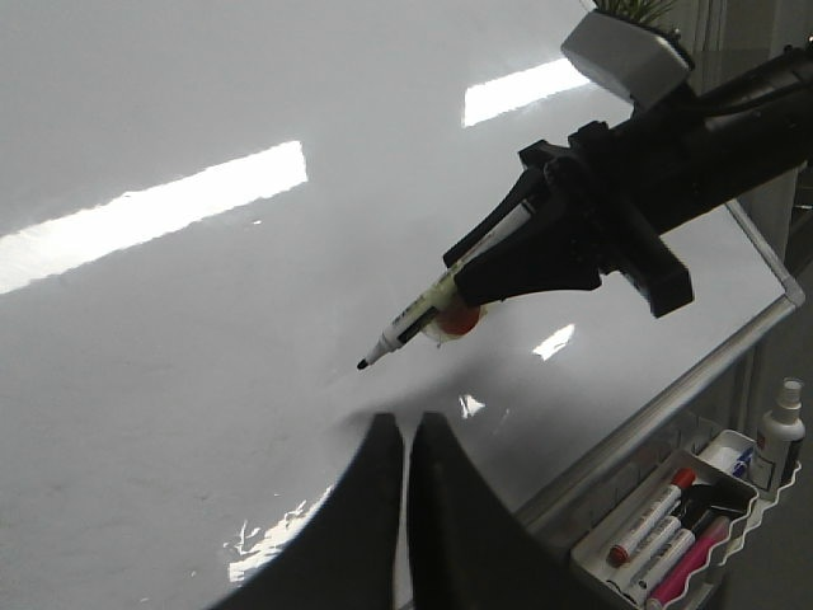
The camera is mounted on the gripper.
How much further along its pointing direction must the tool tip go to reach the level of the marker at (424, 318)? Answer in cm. Approximately 20.3 centimeters.
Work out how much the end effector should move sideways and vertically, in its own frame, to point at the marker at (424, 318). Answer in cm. Right 1.2 centimeters; down 6.2 centimeters.
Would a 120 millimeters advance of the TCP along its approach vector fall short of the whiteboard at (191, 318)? Yes.
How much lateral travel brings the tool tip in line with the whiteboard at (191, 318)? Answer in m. Left 0.120 meters.
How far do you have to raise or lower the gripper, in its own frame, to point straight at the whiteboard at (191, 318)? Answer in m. Down 0.075 meters.
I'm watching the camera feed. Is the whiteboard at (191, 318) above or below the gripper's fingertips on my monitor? Above.
